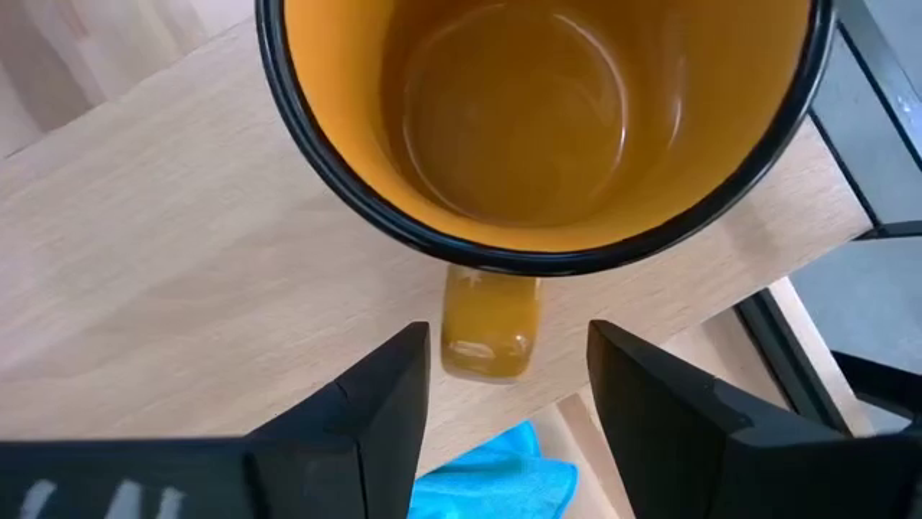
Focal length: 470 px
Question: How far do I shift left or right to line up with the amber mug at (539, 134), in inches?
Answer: right: 0.5

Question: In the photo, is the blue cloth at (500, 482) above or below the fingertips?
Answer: below

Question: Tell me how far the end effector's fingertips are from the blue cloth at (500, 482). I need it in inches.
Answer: 8.8

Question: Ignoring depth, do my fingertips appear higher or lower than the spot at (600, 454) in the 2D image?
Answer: higher

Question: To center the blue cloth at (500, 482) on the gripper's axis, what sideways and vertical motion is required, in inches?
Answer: right: 0.4, down: 7.1

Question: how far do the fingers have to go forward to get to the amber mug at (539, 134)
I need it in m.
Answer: 0.069

